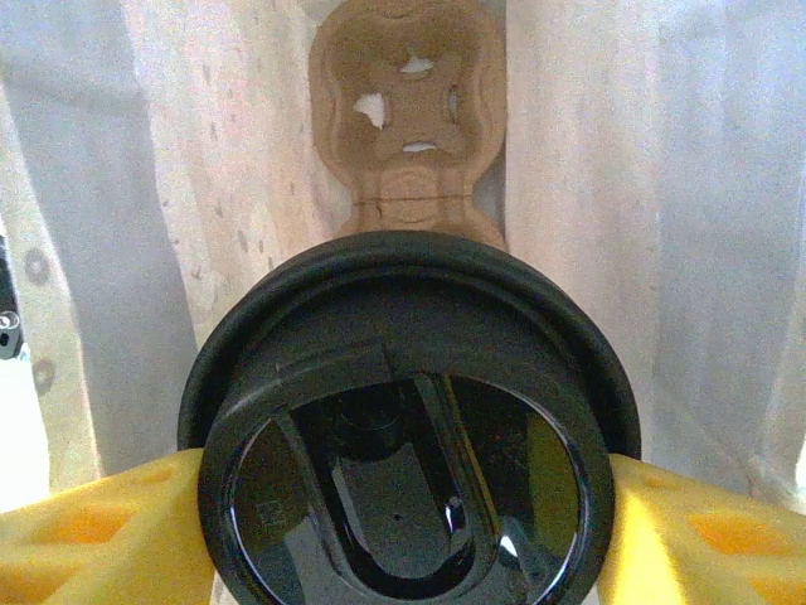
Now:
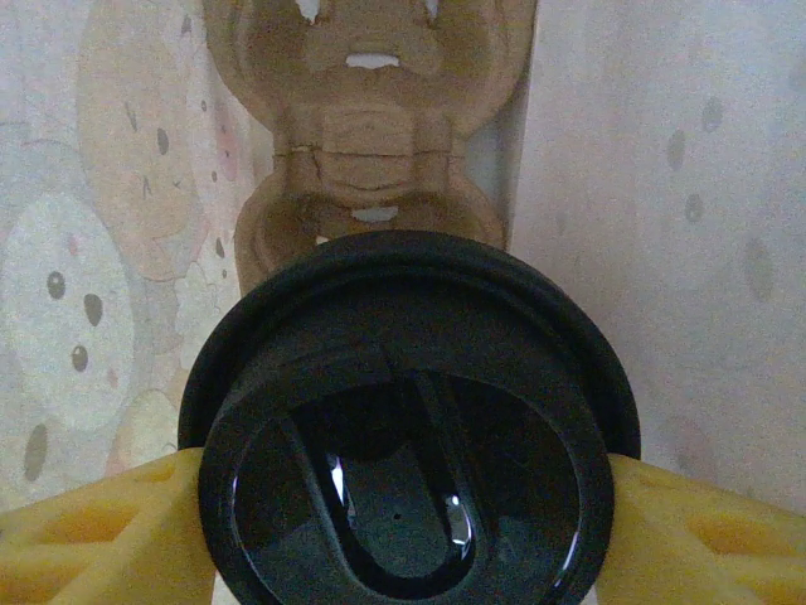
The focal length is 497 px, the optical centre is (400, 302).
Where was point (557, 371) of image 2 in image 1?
on the gripper
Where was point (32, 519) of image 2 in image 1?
on the gripper
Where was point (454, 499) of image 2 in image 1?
moved
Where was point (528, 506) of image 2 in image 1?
moved
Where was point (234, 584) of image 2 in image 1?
on the gripper
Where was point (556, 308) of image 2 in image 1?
moved
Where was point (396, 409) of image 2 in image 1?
moved
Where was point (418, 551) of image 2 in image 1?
moved
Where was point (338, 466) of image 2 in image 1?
moved
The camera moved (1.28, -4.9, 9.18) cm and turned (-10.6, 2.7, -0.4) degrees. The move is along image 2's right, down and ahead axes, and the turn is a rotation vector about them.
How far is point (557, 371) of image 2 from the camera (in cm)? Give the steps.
Match in image 1: it moves with the camera, so can't triangulate
Depth by eye ~ 7.8 cm
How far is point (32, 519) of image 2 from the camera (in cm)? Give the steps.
Match in image 1: it moves with the camera, so can't triangulate
Depth by eye ~ 6.7 cm
